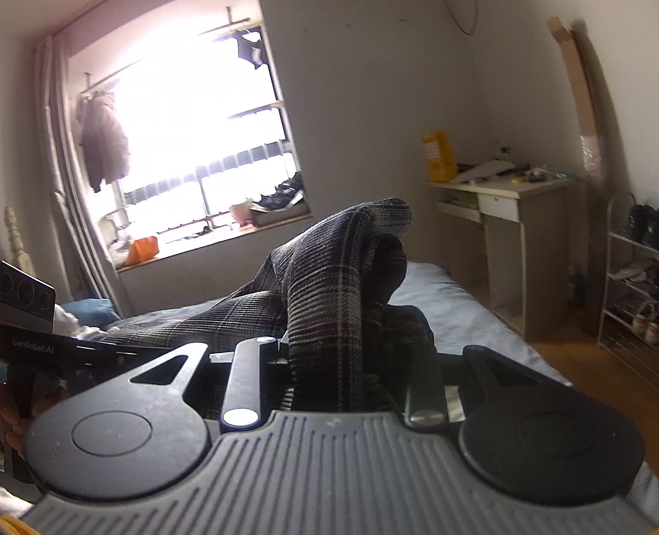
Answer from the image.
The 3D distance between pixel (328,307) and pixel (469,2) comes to 1.94 metres.
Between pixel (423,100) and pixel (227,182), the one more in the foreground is pixel (423,100).
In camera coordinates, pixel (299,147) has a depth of 1.58 metres.
